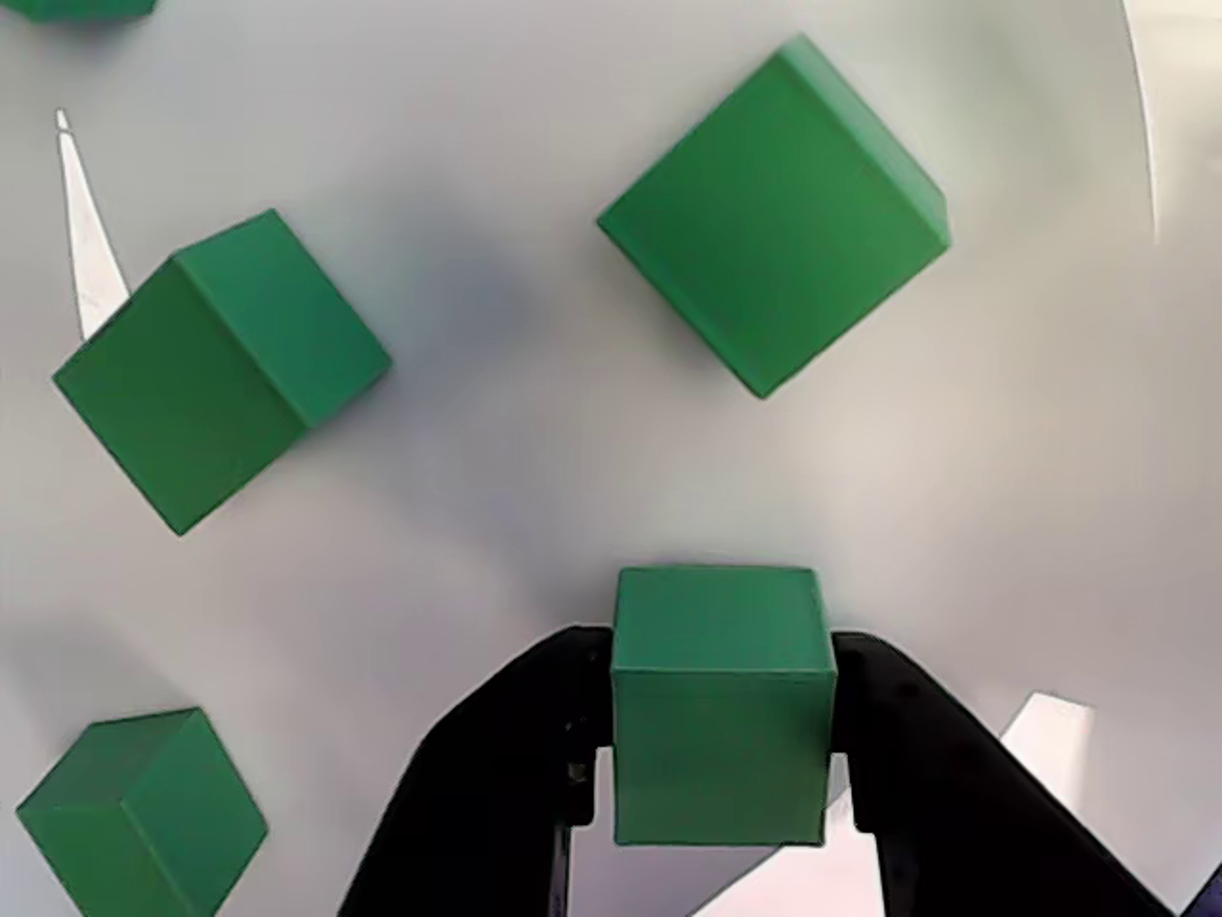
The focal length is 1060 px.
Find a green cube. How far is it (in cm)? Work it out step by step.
Location: (787, 214)
Endpoints: (698, 126), (865, 312)
Apparent size = √((865 - 698)² + (312 - 126)²) = 250 px
True size ≈ 1.9 cm
Distance from the camera = focal length × true size / apparent size = 1060 × 1.9 / 250 = 8.1 cm
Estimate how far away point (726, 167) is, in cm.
7.8
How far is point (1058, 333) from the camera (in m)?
0.094
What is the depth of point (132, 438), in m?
0.093
